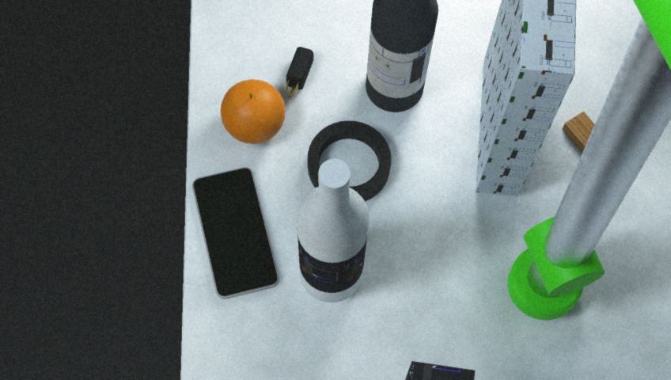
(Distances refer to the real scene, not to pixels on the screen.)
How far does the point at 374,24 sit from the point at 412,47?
0.051 metres

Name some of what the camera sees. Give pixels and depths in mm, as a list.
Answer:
- box (522, 88): 1042 mm
- phone (235, 233): 1264 mm

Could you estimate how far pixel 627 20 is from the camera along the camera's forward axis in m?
1.397

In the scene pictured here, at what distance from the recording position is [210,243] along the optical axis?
1.258 meters

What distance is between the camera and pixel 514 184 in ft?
4.136

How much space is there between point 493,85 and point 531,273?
0.741 feet

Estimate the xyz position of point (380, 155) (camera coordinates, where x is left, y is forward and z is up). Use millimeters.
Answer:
(-57, 1289, 43)

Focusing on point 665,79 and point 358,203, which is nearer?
point 665,79

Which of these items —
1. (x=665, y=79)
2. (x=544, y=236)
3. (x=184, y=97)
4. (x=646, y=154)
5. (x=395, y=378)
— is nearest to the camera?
(x=665, y=79)

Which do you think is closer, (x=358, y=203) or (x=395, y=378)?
(x=358, y=203)

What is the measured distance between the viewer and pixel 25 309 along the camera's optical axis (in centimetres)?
213.4

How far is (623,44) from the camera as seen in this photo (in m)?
1.382

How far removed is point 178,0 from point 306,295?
53.27 inches

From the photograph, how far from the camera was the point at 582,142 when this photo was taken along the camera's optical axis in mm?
1307

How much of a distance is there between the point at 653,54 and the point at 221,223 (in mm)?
694

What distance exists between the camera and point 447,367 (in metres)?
0.990

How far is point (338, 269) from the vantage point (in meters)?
1.124

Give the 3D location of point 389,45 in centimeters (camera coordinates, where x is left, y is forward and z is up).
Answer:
(-6.2, 119.1, 16.6)
